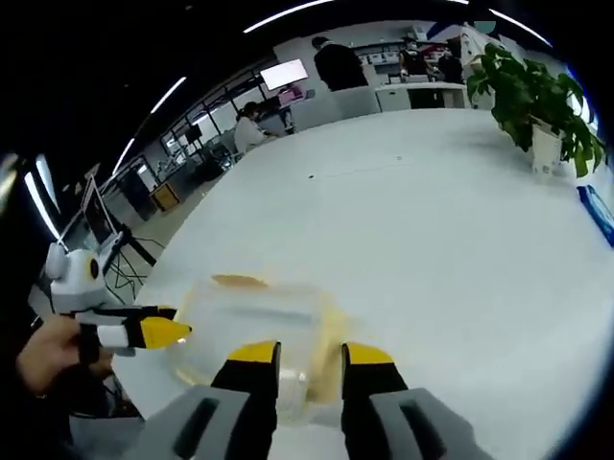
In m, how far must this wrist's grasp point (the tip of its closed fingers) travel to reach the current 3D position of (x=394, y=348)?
0.08

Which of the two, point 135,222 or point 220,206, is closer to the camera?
point 220,206

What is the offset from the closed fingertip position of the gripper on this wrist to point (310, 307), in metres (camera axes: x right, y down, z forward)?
(-0.009, 0.015, 0.091)

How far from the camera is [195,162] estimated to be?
12.791 feet

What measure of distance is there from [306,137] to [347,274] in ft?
2.20

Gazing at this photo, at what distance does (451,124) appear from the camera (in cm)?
42.3

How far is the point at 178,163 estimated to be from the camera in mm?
3847

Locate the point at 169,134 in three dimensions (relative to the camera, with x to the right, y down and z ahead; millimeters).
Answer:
(-3775, -2983, 3920)

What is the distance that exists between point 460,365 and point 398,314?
0.08 m

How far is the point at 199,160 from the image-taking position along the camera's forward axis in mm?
3909

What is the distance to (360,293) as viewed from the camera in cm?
20.7

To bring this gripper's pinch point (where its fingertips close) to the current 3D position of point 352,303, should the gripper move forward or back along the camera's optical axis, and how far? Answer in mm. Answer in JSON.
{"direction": "forward", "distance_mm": 76}

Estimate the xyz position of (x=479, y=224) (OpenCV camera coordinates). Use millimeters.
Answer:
(225, -26, 194)

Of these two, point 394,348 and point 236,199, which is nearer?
point 394,348

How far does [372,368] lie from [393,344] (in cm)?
10.3

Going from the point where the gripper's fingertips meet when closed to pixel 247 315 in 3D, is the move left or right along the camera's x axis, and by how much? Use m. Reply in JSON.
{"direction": "left", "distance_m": 0.087}

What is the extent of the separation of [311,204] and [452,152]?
33.1 cm

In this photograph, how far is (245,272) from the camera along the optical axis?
0.30 meters

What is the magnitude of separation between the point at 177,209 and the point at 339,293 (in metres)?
4.16

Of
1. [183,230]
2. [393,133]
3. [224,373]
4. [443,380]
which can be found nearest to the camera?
[224,373]

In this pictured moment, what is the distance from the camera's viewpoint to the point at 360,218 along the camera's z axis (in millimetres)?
287

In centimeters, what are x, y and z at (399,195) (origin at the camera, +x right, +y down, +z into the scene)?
(14.5, -7.8, 29.1)

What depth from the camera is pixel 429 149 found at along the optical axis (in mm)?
357

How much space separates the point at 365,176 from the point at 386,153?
109mm

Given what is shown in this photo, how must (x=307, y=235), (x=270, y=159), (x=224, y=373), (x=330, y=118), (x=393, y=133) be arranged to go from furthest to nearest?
(x=330, y=118), (x=270, y=159), (x=393, y=133), (x=307, y=235), (x=224, y=373)

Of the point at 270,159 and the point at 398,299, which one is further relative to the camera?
the point at 270,159

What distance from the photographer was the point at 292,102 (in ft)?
7.60
